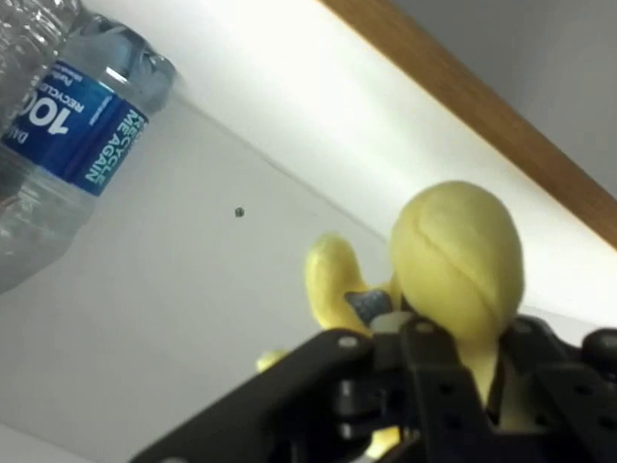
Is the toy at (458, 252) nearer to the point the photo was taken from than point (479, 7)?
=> yes
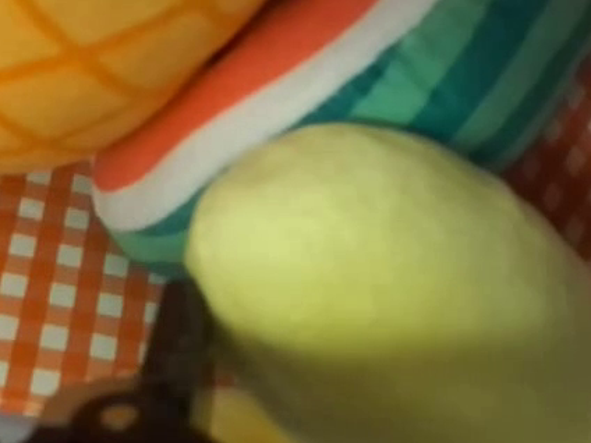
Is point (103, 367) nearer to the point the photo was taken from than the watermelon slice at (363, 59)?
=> no
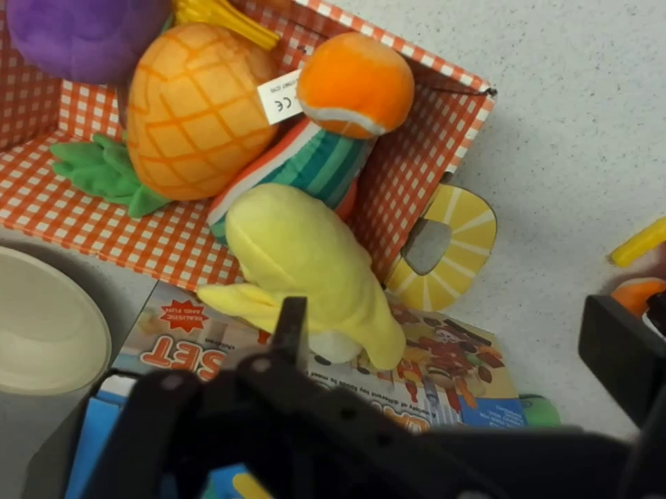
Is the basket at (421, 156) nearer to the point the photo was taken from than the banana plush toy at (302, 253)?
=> no
